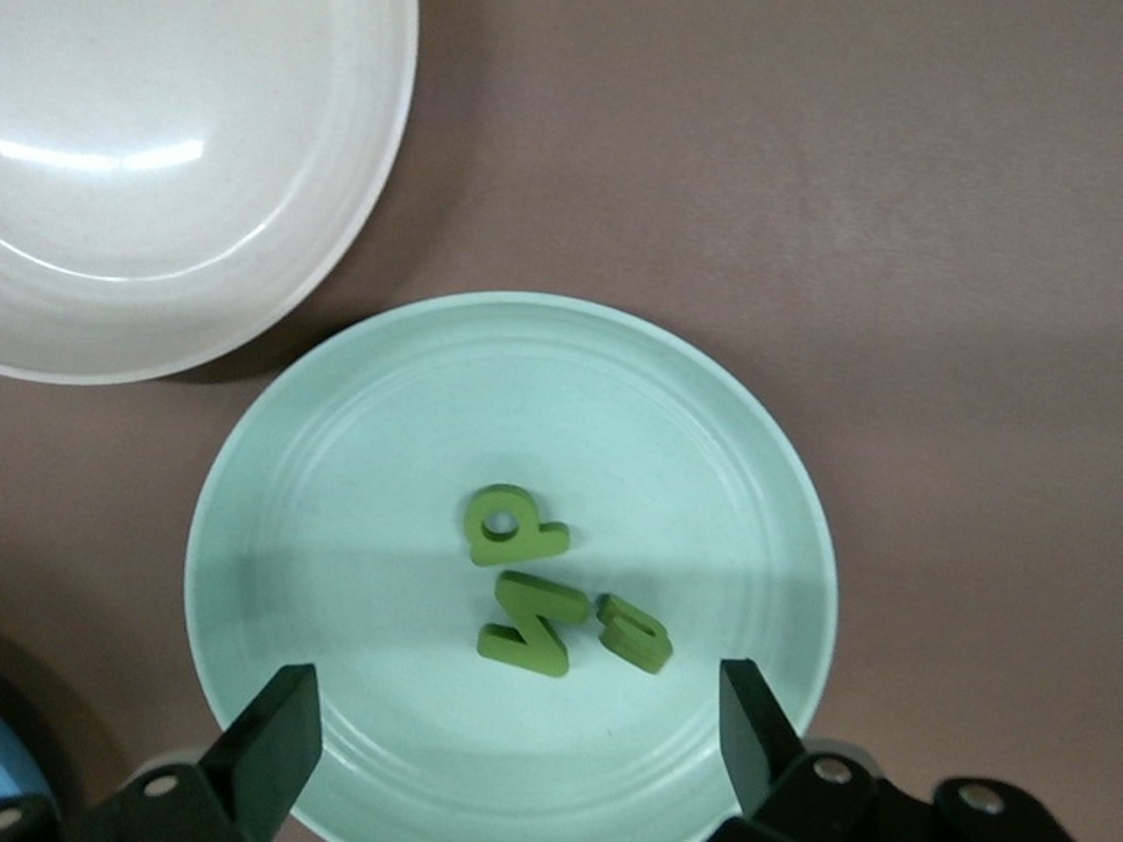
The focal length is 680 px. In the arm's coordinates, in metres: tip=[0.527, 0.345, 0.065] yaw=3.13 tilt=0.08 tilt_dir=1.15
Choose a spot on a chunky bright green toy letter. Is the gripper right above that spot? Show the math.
Chunky bright green toy letter: at (532, 648)
Going straight down, the gripper lands at: (536, 566)
Gap right in the image: about -0.002 m
Gap up in the image: about -0.026 m
Image right, in the arm's axes = (cos(yaw), sin(yaw)) = (cos(3.13), sin(3.13)) = (-1.000, 0.012)
Image up, in the arm's axes = (-sin(yaw), cos(yaw)) = (-0.012, -1.000)
Move = gap right * image right + gap up * image up = -0.002 * (-1.000, 0.012) + (-0.026) * (-0.012, -1.000) = (0.002, 0.026) m
Goal = tip + move = (0.527, 0.345) + (0.002, 0.026) = (0.529, 0.371) m
Distance to move = sqrt(0.002^2 + 0.026^2) = 0.026 m
Lined up (within 0.02 m)? 0.026 >= 0.02, so no
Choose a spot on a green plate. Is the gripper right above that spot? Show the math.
Green plate: at (329, 562)
Going straight down, the gripper lands at: (536, 566)
Gap right in the image: about -0.070 m
Gap up in the image: about 0.002 m
Image right, in the arm's axes = (cos(yaw), sin(yaw)) = (cos(3.13), sin(3.13)) = (-1.000, 0.012)
Image up, in the arm's axes = (-sin(yaw), cos(yaw)) = (-0.012, -1.000)
Move = gap right * image right + gap up * image up = -0.070 * (-1.000, 0.012) + 0.002 * (-0.012, -1.000) = (0.070, -0.003) m
Goal = tip + move = (0.527, 0.345) + (0.070, -0.003) = (0.597, 0.342) m
Distance to move = sqrt(0.070^2 + (-0.003)^2) = 0.070 m
Lined up (within 0.02 m)? 0.070 >= 0.02, so no
